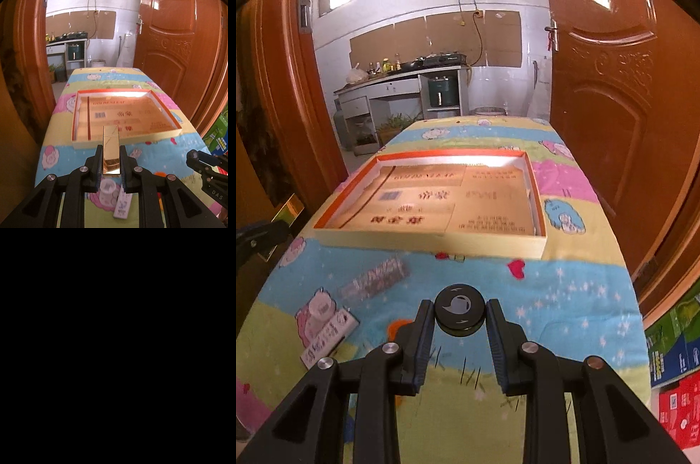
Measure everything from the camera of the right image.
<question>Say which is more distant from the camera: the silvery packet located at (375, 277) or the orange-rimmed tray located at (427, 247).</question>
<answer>The orange-rimmed tray lies farther out.</answer>
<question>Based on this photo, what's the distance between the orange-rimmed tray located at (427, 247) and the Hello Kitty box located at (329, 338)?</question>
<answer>Straight line: 5.7 inches.</answer>
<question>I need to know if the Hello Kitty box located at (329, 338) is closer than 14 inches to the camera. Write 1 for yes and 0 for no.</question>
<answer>1</answer>
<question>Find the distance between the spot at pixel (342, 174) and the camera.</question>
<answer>It's 17.0 inches away.</answer>
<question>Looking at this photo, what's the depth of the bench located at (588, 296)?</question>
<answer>Its depth is about 7.6 inches.</answer>
